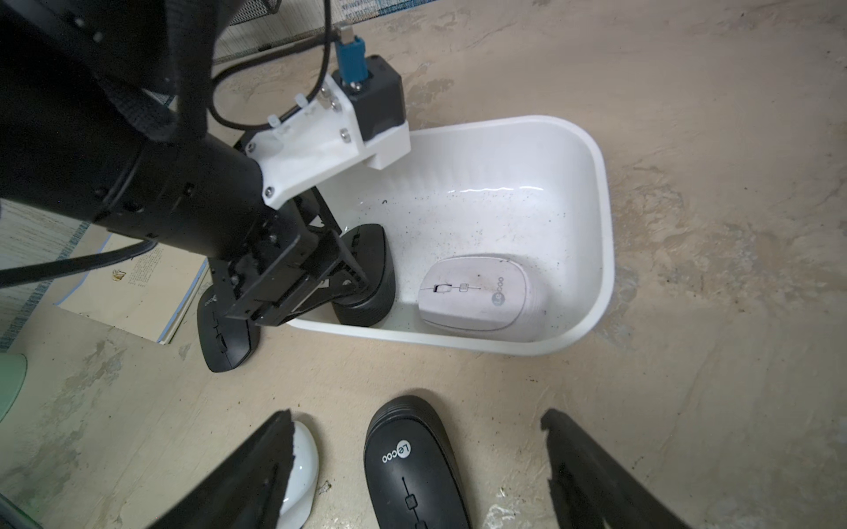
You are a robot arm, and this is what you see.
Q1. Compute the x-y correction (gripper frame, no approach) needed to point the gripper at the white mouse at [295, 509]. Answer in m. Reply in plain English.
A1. To center the white mouse at [295, 509] on the tool axis, the gripper moves 0.092 metres left and 0.164 metres down.

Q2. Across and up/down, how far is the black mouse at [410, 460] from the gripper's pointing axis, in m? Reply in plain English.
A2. The in-plane displacement from the gripper axis to the black mouse at [410, 460] amounts to 0.006 metres left and 0.104 metres down.

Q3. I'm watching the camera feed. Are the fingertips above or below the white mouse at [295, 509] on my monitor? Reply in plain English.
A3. The fingertips appear above the white mouse at [295, 509] in the photo.

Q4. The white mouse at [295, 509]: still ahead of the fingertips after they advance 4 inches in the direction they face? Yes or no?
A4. no

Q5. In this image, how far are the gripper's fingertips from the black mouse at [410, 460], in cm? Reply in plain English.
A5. Right now, the black mouse at [410, 460] is 11.8 centimetres from the gripper tips.

